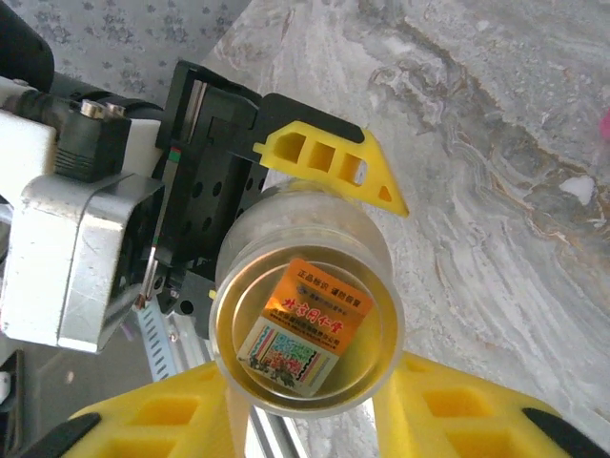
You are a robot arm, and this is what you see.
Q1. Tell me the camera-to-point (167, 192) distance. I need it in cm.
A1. 14.3 cm.

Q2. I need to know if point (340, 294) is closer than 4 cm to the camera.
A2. No.

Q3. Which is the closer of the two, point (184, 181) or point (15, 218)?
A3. Point (15, 218).

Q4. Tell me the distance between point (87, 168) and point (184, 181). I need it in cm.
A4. 5.4 cm.

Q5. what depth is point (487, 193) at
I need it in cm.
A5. 29.2 cm.

